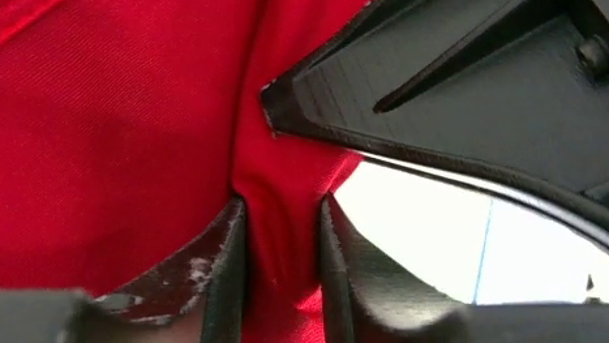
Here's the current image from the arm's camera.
Query: How far do I shift left or right to line up with the cloth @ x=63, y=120?
Result: left: 4.6 centimeters
